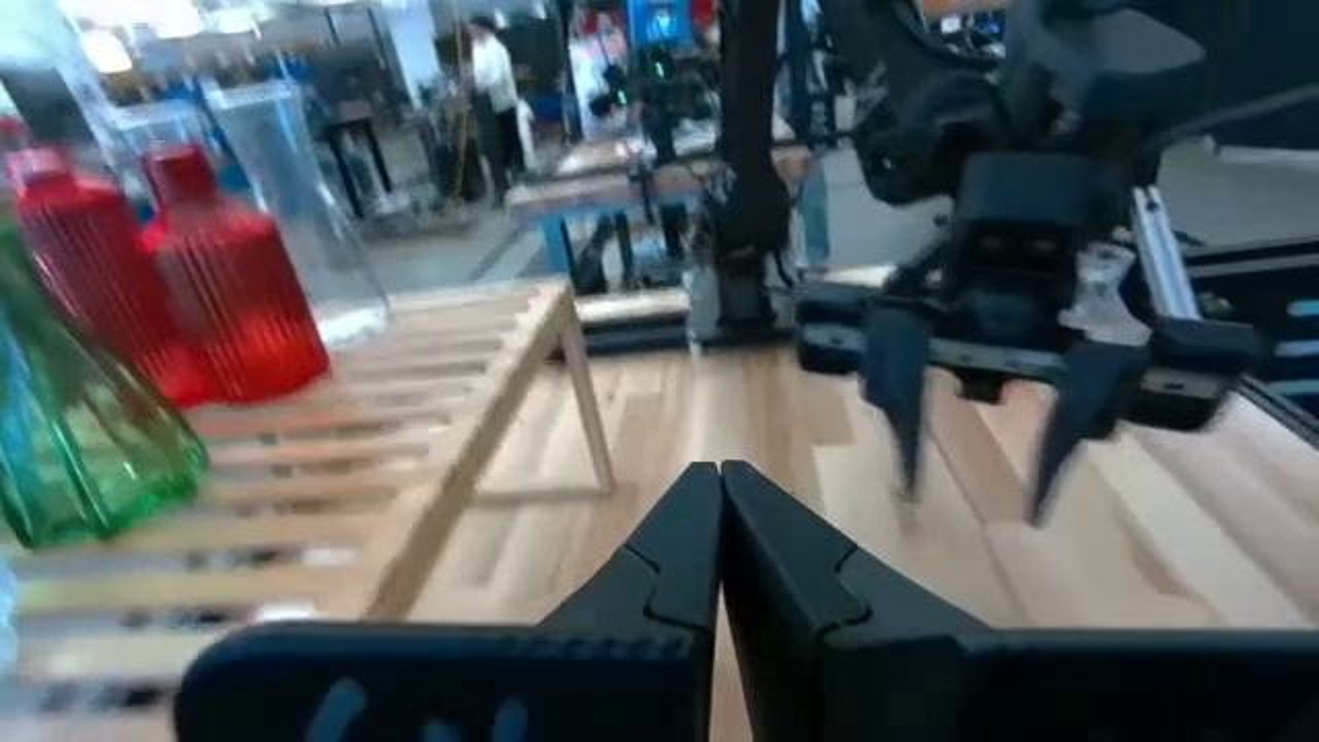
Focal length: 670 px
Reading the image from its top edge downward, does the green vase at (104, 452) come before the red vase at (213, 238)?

No

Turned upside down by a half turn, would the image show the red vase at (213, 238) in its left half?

No

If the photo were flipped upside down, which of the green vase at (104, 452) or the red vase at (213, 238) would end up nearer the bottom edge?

The red vase

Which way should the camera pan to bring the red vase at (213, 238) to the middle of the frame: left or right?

Left

